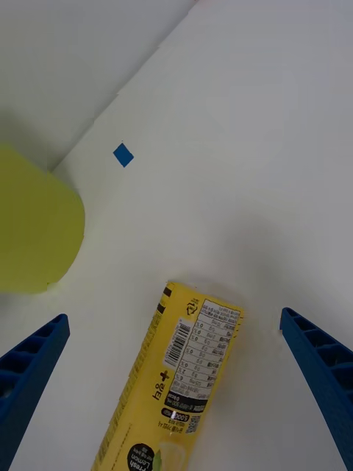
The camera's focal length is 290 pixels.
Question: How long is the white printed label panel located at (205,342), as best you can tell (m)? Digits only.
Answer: 0.072

